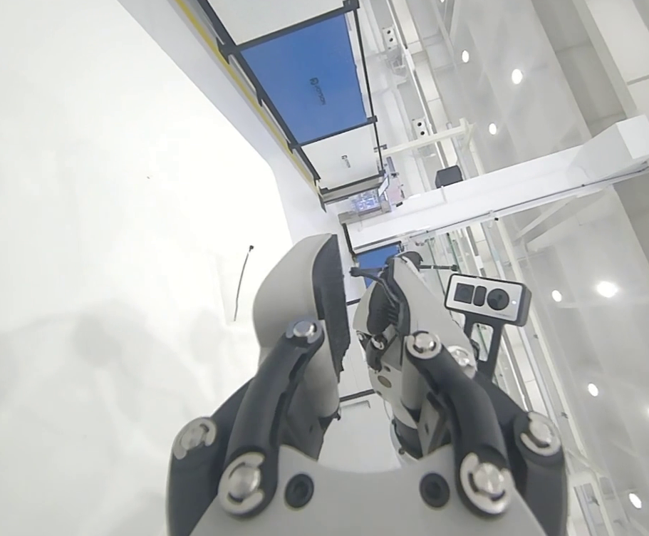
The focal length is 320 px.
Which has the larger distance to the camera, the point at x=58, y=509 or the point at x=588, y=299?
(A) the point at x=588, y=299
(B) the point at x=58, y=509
(A)
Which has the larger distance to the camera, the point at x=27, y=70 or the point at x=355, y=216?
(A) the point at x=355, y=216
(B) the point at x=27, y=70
(A)
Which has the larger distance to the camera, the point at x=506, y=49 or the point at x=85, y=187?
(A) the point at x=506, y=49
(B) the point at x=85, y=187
(A)
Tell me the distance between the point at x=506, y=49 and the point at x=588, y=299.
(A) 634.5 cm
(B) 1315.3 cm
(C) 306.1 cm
(C)
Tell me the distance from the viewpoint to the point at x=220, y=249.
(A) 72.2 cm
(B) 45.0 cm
(B)
